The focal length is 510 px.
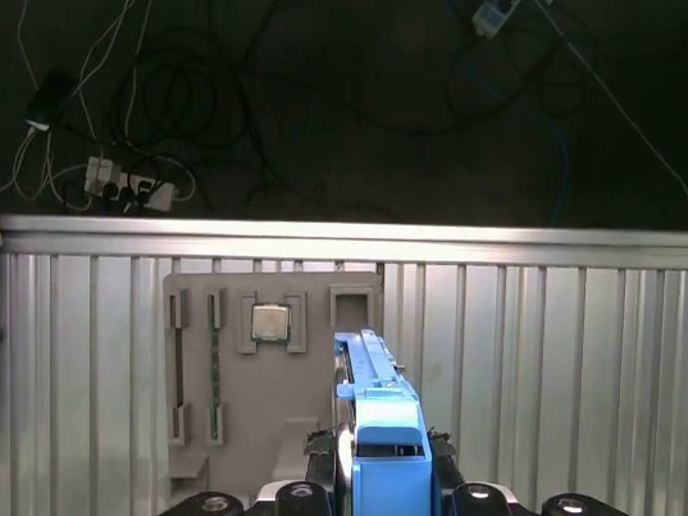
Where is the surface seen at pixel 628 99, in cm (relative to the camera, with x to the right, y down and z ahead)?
(74.2, -41.4, 132.3)

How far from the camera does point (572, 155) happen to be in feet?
4.341

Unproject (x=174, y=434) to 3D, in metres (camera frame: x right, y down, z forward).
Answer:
(-0.157, 0.164, 0.464)

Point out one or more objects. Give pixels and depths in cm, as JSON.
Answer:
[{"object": "ribbed table", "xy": [575, 383], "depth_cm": 49.8}, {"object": "grey fixture plate", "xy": [272, 383], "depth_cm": 48.7}]

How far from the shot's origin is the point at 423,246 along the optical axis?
0.496 metres

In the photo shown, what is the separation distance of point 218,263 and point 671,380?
46.6 centimetres

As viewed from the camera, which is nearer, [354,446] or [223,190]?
[354,446]

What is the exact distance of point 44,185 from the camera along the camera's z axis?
131.5 centimetres

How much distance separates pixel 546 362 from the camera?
0.498 metres

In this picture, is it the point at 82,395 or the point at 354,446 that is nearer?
the point at 354,446

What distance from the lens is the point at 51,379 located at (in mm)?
489

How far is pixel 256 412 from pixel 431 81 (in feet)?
3.491

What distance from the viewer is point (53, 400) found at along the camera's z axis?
1.607 ft

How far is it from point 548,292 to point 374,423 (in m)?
0.408

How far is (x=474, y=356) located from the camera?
0.497 m

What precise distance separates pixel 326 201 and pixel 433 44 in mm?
487

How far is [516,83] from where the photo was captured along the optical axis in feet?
4.313

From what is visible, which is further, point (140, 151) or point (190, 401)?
point (140, 151)
